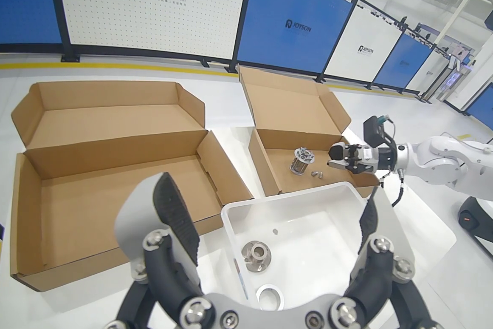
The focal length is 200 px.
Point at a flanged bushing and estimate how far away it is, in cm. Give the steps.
Pixel: (257, 254)
Endpoints: (252, 241), (262, 271)
Size in pixels = sqrt((262 - 252)**2 + (271 - 241)**2) = 32 px
Real size ~ 5.8 cm
Distance = focal length * real size / size in pixels = 200 * 5.8 / 32 = 36.2 cm
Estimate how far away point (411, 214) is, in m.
0.61
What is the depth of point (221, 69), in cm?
210.4
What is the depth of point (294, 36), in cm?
213.5
